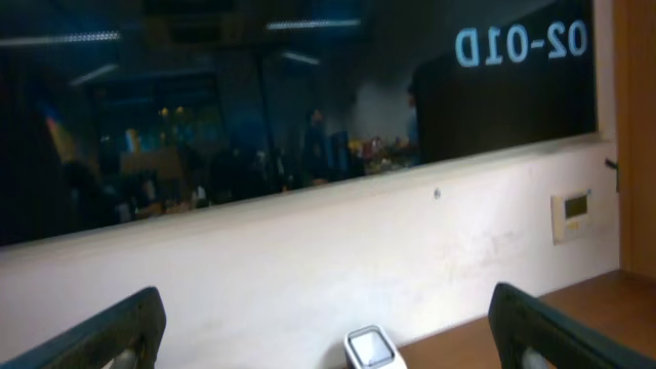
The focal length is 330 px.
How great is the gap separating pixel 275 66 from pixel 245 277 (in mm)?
416

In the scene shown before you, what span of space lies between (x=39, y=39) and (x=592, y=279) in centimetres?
134.1

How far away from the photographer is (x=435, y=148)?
750 millimetres

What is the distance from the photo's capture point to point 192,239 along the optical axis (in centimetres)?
62.6

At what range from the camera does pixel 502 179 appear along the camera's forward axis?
80.5cm

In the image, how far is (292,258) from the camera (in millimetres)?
681

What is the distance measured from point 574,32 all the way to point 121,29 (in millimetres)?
1013

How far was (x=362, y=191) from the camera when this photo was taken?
0.71 m

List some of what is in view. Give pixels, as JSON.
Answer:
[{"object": "dark window", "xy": [257, 103]}]

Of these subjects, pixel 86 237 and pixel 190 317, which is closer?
pixel 86 237

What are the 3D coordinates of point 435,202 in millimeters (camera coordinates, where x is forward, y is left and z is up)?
(759, -242, -39)

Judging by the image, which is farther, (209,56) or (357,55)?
(357,55)

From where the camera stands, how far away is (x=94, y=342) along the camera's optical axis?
68mm

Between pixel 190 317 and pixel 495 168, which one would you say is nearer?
pixel 190 317

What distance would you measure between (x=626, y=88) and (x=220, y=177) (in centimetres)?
101.6

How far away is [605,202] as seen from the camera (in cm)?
90.7

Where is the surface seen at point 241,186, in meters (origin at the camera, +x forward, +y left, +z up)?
(0.644, 0.169, -0.001)

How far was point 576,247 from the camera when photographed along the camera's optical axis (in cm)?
89.4
